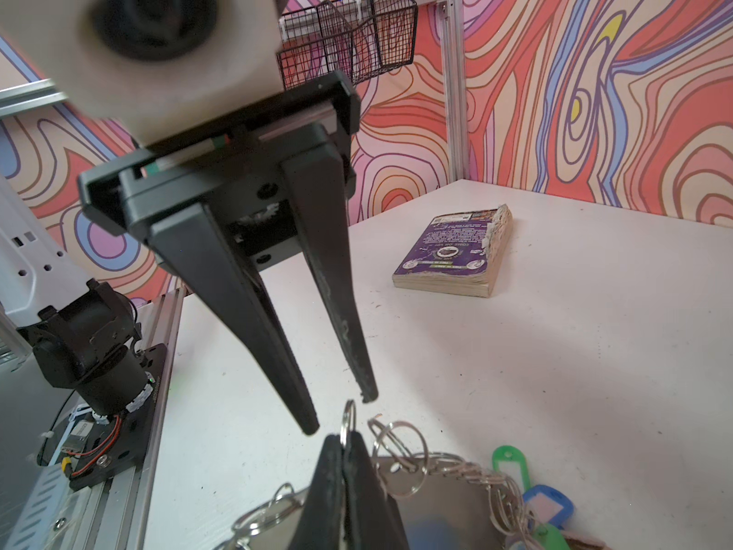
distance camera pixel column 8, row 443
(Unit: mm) 346 millimeters
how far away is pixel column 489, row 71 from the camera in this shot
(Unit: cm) 67.6 centimeters
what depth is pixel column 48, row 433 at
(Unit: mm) 346 millimeters
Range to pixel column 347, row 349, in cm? 10.4 centimeters
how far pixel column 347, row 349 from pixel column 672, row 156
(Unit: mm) 600 millimeters
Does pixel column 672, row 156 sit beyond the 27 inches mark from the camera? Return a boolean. false
